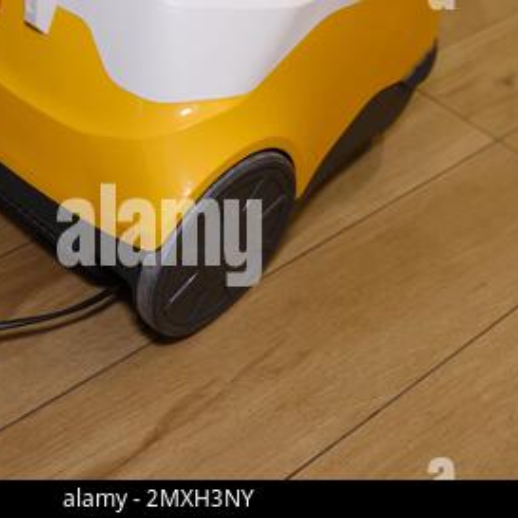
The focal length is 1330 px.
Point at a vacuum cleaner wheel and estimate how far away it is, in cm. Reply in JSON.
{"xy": [209, 283], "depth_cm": 100.8}
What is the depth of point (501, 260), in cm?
114.1
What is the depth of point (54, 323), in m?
1.06
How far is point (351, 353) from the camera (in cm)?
105.6
